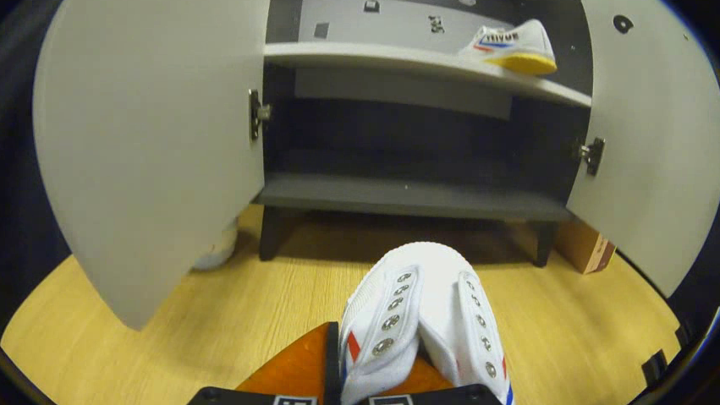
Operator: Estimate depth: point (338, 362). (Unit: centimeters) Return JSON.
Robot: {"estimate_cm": 9.5}
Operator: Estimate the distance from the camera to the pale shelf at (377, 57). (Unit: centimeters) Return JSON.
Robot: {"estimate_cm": 27.1}
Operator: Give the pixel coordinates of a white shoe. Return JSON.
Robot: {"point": [424, 315]}
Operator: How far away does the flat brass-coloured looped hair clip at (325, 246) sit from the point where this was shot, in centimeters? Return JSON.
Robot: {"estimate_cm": null}
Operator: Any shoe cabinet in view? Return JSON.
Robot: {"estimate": true}
